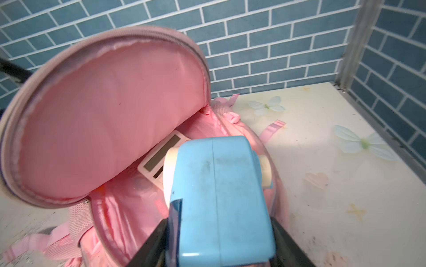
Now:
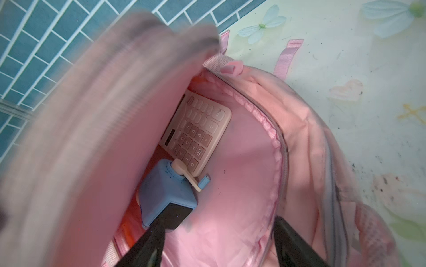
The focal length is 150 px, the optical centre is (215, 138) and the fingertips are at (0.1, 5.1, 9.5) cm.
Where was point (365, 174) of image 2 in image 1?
[321, 248]
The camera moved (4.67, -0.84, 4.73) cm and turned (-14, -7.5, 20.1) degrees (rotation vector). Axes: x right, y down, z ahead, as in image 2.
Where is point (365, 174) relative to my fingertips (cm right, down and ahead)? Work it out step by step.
Match in image 1: (321, 248)
Lens distortion: small
Without the rotation = (321, 248) rotated by (14, 7.5, -20.1) degrees = (365, 165)
Shift in y = 165 - 174 = -9 px, too small to triangulate
Depth by eye: about 16.8 cm
Right of the camera: about 16.9 cm
Down from the camera: about 3.8 cm
Offset = (right, down, depth) - fingertips = (16.9, 3.8, 16.8) - (0.1, 5.1, 9.5) = (16.8, -1.3, 7.3) cm
Is that point where the fingertips would close? no
